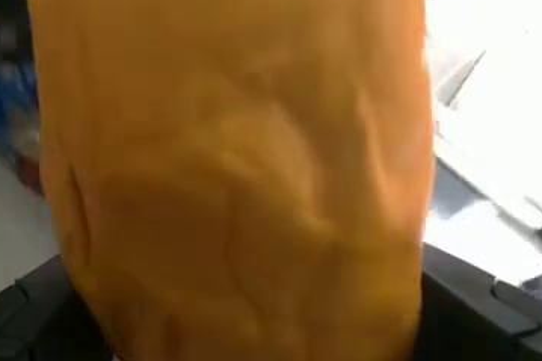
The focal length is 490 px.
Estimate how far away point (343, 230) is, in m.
0.065
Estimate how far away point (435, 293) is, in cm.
7.4
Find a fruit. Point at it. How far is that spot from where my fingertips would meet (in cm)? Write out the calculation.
Where the fingertips would meet: pixel (244, 241), depth ≈ 11.0 cm
Fruit: pixel (233, 138), depth ≈ 6.1 cm
Forward = object depth - fingertip depth = 6.1 - 11.0 = -4.9 cm
Right of the fingertips ≈ -0.6 cm
Down from the fingertips ≈ -2.1 cm
Distance = √(forward² + right² + down²) = √((-4.9)² + (-0.6)² + (-2.1)²) = 5.4 cm
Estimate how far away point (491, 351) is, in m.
0.062
